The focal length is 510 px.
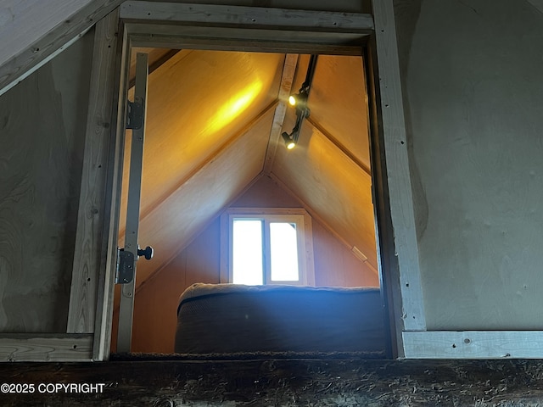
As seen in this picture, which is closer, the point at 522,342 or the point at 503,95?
the point at 522,342

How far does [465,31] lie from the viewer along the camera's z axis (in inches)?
70.5

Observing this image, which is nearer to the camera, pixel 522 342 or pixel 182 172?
pixel 522 342

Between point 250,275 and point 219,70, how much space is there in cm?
259

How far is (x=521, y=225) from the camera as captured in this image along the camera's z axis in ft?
5.08

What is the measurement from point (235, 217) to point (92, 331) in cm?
372

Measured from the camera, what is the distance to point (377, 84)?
1.66m

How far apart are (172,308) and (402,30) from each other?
350 cm

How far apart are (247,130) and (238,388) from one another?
2.76m

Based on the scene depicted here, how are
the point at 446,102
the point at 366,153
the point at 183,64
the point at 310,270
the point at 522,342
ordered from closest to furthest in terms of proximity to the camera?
the point at 522,342 < the point at 446,102 < the point at 183,64 < the point at 366,153 < the point at 310,270

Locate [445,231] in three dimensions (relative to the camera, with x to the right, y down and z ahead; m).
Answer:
(0.51, 0.08, 1.52)

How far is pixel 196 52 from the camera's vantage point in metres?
2.33

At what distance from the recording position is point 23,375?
4.17 feet

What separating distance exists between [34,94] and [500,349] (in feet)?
5.05

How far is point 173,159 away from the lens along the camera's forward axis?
10.0 feet

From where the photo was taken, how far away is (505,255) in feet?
4.95

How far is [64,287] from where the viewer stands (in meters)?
1.37

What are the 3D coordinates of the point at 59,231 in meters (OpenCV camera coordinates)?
(-0.59, 0.08, 1.43)

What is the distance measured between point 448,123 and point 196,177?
229 cm

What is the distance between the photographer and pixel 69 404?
49.1 inches

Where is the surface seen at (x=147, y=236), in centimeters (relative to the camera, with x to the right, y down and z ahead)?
(-89, 23, 366)

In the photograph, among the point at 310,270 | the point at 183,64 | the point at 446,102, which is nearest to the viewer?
the point at 446,102
